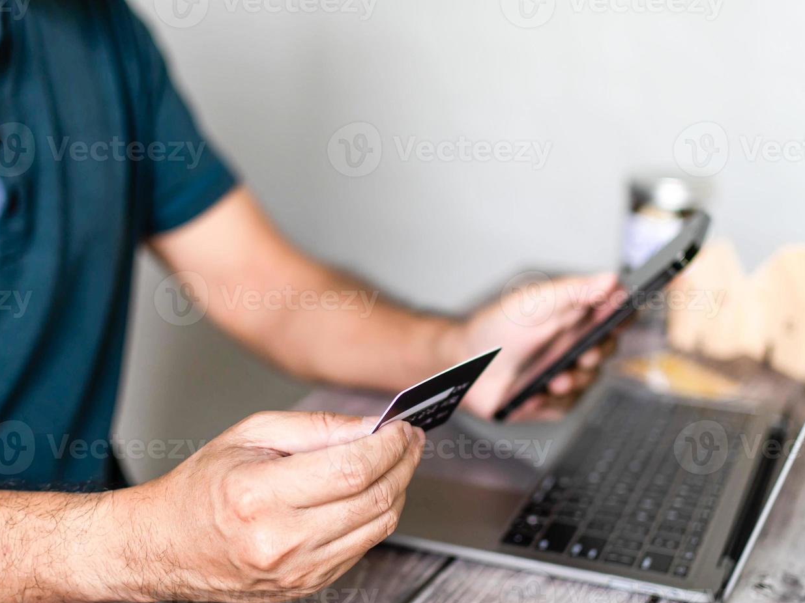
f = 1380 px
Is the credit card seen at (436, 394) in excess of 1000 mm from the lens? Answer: no
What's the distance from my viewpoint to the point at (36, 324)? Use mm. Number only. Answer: 745
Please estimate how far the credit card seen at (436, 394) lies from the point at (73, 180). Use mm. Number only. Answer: 308
